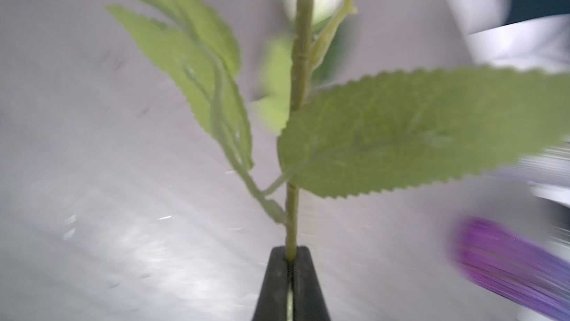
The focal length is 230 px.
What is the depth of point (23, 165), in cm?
18.1
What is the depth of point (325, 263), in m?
0.31
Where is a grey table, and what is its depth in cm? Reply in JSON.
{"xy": [72, 183], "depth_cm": 19.4}
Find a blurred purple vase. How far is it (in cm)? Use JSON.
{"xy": [523, 272], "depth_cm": 34.3}
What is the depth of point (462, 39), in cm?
41.4
